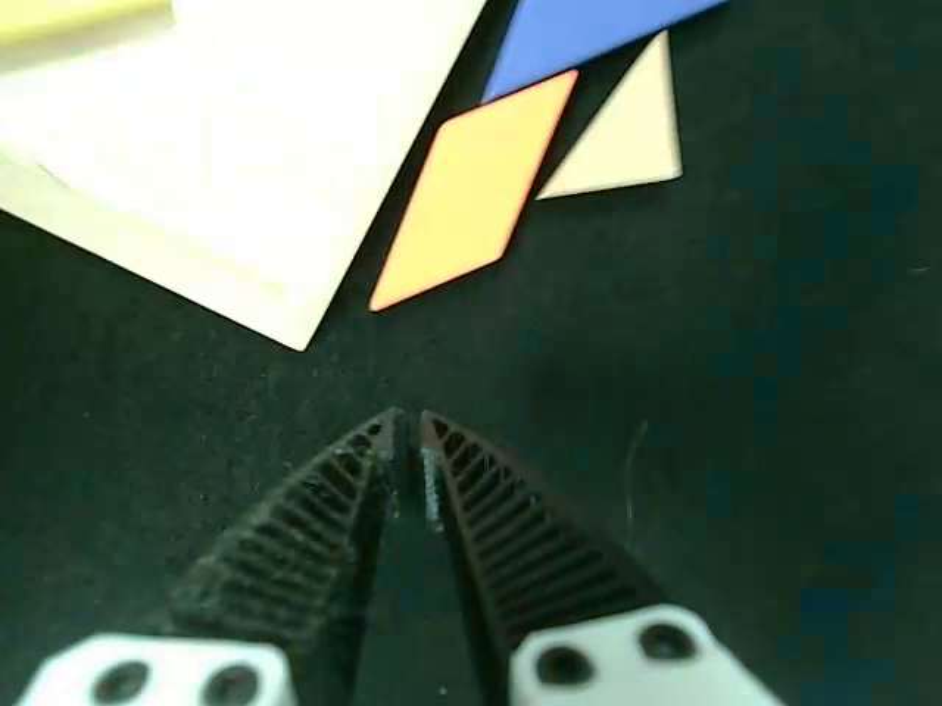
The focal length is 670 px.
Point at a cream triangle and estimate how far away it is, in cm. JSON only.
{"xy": [626, 140], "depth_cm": 17.1}
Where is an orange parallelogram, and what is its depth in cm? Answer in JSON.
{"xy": [474, 193], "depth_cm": 16.8}
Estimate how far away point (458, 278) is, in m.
0.176
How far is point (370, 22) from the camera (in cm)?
16.0
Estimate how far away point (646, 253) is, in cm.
18.2
